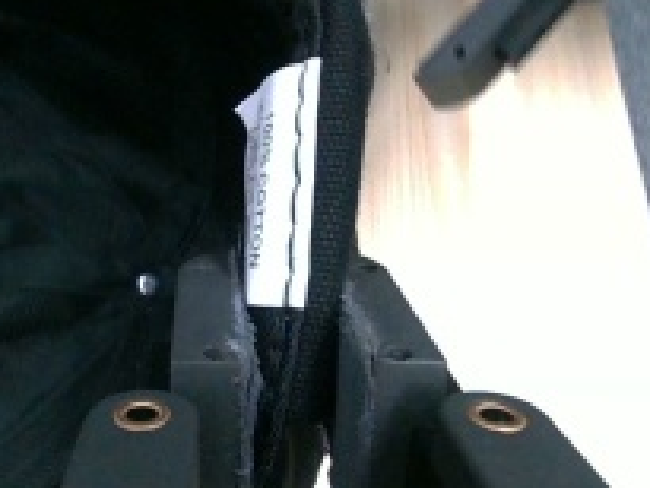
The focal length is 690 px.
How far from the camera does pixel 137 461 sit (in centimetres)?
6.2

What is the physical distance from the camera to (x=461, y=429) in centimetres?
7.1

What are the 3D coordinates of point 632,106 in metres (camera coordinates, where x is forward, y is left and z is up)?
(1.198, -0.484, 0.220)

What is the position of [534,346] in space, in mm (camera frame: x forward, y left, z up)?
(226, -64, -32)

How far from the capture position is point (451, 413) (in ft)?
0.241

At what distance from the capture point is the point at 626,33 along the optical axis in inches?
49.88

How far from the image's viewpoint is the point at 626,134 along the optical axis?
0.267 meters

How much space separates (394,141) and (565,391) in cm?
10.0

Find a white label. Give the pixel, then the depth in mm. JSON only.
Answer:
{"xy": [277, 182], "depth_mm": 94}

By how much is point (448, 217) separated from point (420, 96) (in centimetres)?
5.1

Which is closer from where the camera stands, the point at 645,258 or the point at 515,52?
the point at 515,52

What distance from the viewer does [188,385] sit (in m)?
0.075

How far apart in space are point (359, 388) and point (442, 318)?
0.147 m

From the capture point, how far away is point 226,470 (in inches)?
3.01

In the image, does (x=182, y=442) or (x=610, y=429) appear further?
(x=610, y=429)

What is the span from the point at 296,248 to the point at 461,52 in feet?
0.354

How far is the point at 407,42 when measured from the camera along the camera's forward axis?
0.275m

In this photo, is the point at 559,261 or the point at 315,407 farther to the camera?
the point at 559,261
